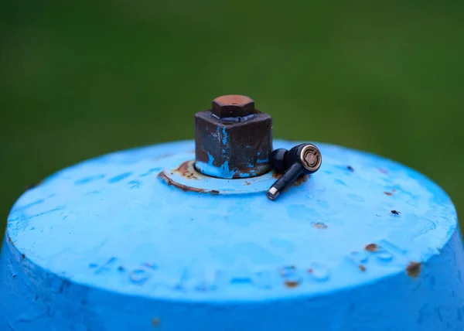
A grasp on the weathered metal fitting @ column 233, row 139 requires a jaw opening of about 4cm.
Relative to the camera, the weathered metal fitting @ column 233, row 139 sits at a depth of 43cm.
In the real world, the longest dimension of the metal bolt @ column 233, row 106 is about 2cm.
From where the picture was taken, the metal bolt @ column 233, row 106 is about 43cm away.
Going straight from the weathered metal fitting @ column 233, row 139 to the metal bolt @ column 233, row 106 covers 2cm.
